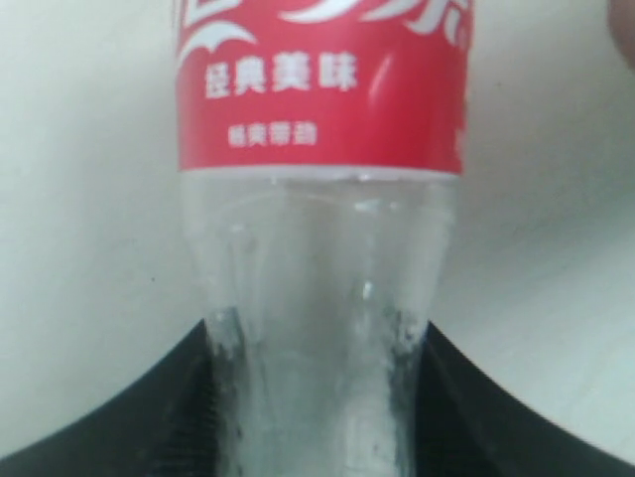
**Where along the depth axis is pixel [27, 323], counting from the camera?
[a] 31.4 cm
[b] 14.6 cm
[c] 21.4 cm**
b

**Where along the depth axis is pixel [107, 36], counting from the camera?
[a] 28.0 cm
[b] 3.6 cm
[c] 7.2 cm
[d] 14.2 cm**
d

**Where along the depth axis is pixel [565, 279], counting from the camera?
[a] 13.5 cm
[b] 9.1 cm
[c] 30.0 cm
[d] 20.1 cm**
a

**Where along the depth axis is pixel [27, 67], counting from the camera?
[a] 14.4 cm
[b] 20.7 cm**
a

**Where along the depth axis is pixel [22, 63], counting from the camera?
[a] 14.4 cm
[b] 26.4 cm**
a

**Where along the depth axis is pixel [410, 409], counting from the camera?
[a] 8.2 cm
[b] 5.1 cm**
a

